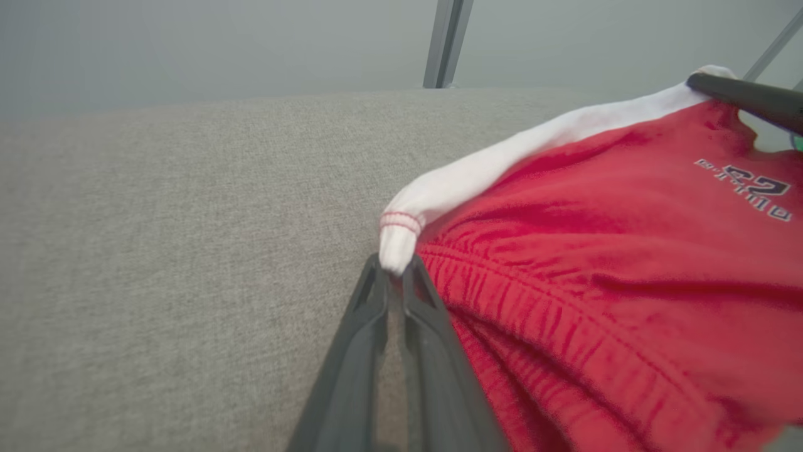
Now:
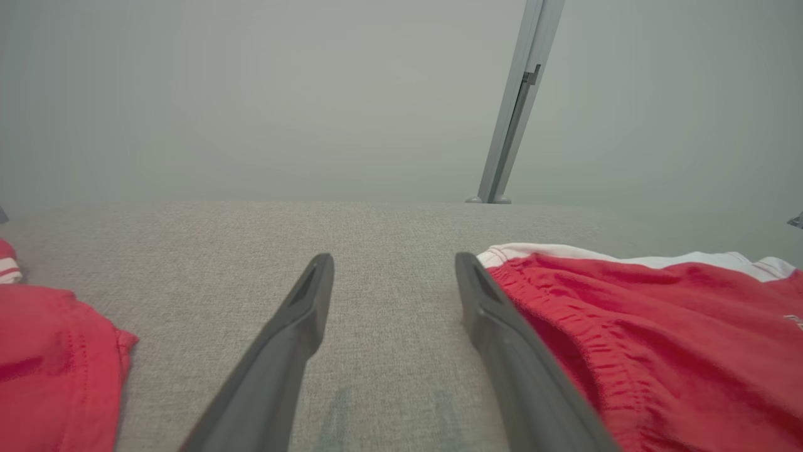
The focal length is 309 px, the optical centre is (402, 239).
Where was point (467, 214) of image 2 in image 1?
[421, 102]
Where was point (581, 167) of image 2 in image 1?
[537, 45]
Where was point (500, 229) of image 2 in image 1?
[470, 119]
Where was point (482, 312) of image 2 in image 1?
on the gripper
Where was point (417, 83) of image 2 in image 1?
out of view
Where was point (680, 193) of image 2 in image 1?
[630, 74]
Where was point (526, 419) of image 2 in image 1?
on the gripper
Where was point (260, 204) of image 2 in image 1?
[99, 112]
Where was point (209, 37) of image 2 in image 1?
out of view
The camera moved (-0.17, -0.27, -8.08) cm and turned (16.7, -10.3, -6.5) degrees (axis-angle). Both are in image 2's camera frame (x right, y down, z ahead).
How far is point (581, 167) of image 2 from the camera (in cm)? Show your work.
Same point in image 1: (537, 45)
Lens distortion: small
Without the rotation = (537, 45) rotated by (-16.7, 10.3, 6.5) degrees = (604, 160)
Shift in x = 604 - 581 = 23 px
Pixels from centre = 604 - 402 = 202 px
Depth = (focal length * move right - pixels from centre * move ahead) / shift = (309 * (-0.17) - 202 * (-8.08)) / 23 = (-52.53 - (-1632.16)) / 23 = 1579.63 / 23 = 68.7 cm
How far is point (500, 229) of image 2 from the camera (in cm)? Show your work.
Same point in image 1: (470, 119)
Lens distortion: small
Without the rotation = (470, 119) rotated by (-16.7, 10.3, 6.5) degrees = (533, 222)
Shift in x = 533 - 500 = 33 px
Pixels from centre = 533 - 402 = 131 px
Depth = (focal length * move right - pixels from centre * move ahead) / shift = (309 * (-0.17) - 131 * (-8.08)) / 33 = (-52.53 - (-1058.48)) / 33 = 1005.95 / 33 = 30.5 cm
